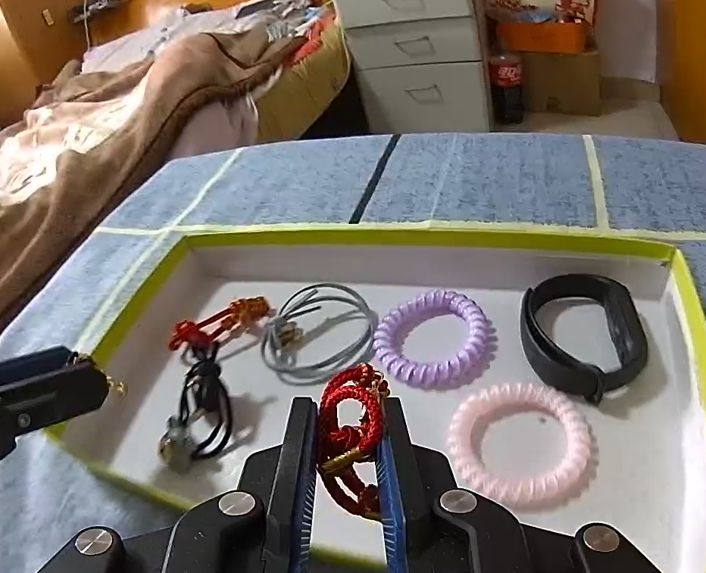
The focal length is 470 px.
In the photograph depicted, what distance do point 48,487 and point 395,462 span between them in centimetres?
21.2

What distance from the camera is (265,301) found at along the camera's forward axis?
0.804 ft

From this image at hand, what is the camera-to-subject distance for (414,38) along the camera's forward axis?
1.17 m

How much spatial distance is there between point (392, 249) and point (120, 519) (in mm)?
187

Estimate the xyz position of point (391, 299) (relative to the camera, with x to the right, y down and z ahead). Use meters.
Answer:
(0.020, 0.007, 0.239)

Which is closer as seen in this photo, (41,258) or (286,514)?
(286,514)

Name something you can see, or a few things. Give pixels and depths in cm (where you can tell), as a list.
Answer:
- black band [580,337]
- purple spiral tie [432,337]
- pink spiral tie [520,443]
- red cord bracelet [349,432]
- charm [201,413]: 19.9 cm

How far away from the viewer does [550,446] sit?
161 mm

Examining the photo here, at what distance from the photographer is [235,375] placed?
224 millimetres

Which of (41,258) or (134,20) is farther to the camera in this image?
(134,20)

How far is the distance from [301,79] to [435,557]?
3.917 ft

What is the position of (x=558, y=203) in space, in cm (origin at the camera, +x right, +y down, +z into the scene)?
(12.7, -5.1, 26.5)

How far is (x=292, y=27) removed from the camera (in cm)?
130.7

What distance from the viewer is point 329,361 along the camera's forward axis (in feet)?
0.70

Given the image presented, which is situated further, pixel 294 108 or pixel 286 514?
pixel 294 108

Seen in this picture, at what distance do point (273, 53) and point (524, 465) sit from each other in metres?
1.23

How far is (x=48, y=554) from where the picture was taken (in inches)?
6.46

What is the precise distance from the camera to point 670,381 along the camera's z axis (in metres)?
0.16
